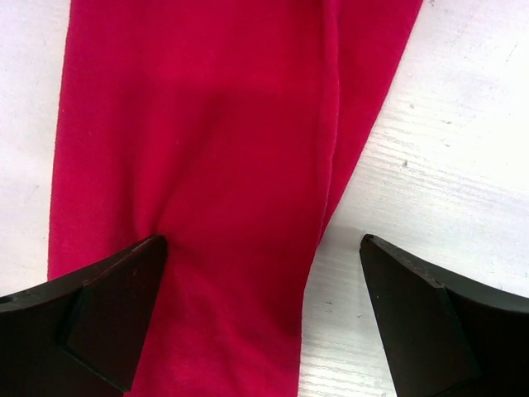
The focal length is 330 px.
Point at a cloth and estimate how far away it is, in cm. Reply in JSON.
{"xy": [217, 119], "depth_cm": 13.7}
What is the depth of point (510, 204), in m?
0.147
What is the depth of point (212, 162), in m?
0.139
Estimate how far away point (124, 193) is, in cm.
14.3
